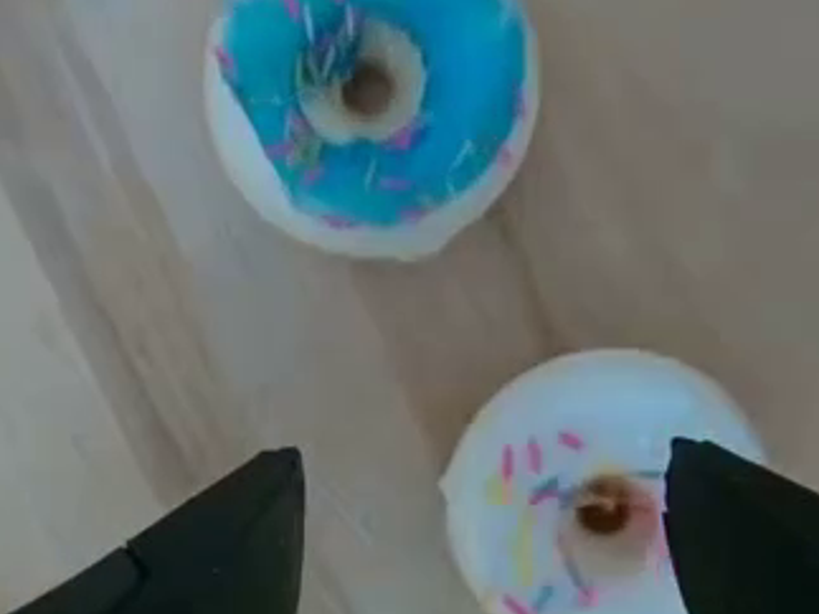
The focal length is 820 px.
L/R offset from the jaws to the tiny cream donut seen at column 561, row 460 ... Right: 1.5 cm.
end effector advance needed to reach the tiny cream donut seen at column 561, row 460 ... 1.7 cm.
